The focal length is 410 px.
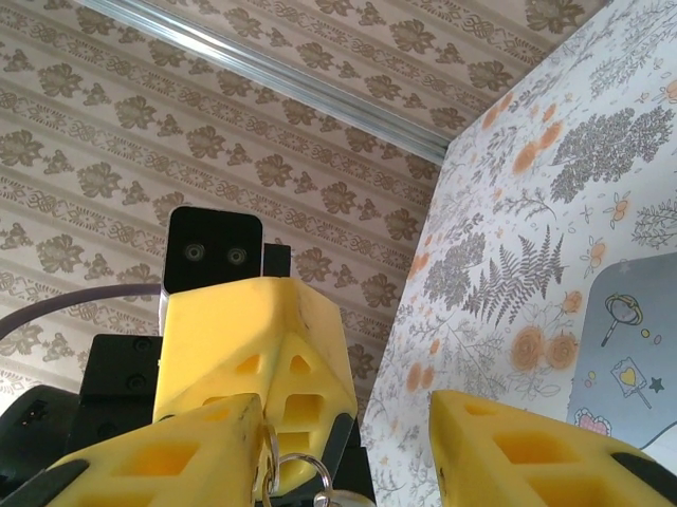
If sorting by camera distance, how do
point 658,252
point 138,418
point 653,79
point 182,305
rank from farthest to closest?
1. point 653,79
2. point 658,252
3. point 138,418
4. point 182,305

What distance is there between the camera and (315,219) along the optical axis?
0.795 m

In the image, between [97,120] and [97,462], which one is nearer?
[97,462]

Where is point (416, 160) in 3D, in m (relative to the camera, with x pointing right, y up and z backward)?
(0.155, 0.194, -0.860)

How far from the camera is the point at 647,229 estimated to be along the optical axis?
10.96 inches

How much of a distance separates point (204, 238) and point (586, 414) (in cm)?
18.6

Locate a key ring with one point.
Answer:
(288, 468)

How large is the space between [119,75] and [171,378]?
0.837 meters

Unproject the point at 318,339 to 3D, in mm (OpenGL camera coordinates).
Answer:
(-5, -21, -99)

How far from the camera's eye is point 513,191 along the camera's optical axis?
18.82 inches

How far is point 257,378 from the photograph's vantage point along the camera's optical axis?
0.309 feet

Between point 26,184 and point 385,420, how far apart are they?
2.288ft

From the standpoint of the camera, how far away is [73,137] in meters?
0.718

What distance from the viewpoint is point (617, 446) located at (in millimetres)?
65

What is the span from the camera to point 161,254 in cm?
72.2

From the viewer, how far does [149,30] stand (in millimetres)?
772

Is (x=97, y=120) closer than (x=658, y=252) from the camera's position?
No

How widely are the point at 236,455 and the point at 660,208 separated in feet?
1.039
